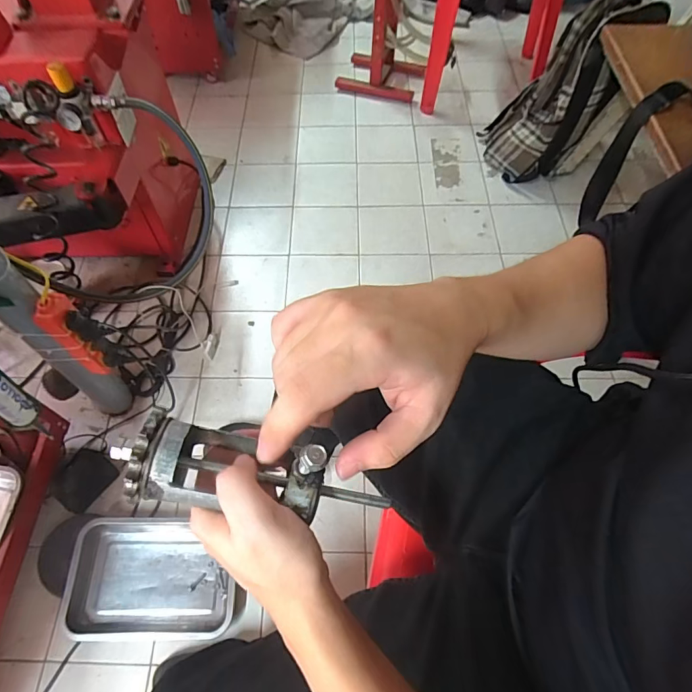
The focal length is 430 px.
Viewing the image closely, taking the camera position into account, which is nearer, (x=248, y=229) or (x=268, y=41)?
(x=248, y=229)

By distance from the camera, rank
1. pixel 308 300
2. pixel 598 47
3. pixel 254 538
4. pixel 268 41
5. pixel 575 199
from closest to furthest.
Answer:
1. pixel 254 538
2. pixel 308 300
3. pixel 598 47
4. pixel 575 199
5. pixel 268 41

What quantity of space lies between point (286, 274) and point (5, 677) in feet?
3.58

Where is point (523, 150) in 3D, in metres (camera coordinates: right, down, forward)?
(0.533, -0.584, 1.402)

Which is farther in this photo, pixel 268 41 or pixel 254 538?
pixel 268 41

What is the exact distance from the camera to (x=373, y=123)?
5.460 feet

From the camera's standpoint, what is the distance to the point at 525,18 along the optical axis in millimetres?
2155

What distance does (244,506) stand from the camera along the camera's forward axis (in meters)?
0.22

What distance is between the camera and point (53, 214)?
864 mm

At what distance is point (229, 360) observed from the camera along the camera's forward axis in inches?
42.91

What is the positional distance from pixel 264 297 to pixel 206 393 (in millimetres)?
319

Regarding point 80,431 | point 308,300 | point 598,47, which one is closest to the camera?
point 308,300

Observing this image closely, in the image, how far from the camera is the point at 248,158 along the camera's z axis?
155.3 cm

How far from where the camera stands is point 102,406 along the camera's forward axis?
99.6 cm

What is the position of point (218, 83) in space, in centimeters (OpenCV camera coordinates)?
(-53.2, -107.0, 186.1)

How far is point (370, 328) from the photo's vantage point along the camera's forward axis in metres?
0.20

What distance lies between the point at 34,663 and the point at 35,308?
2.184 ft

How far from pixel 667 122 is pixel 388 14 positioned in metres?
1.04

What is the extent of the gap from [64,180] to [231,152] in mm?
691

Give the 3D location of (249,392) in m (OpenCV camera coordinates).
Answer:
(-0.243, 0.119, 1.054)

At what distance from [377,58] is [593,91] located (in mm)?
821

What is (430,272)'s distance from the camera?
4.186 ft
